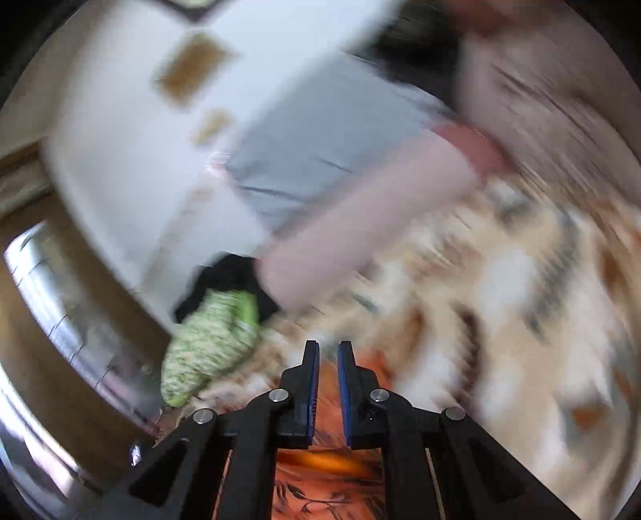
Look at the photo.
the spot at pixel x=315, y=325 distance from lens: 564 mm.
farther from lens, the spot at pixel x=204, y=113 or the spot at pixel x=281, y=111: The spot at pixel x=204, y=113.
closer to camera (the spot at pixel x=379, y=177 vs the spot at pixel x=195, y=292): The spot at pixel x=379, y=177.
depth of the spot at pixel x=308, y=419: 70 mm.
the spot at pixel x=211, y=121 ↔ the spot at pixel x=379, y=177 distance: 677 mm.
3D distance between the spot at pixel x=315, y=325 and the spot at pixel x=204, y=113: 870 mm.
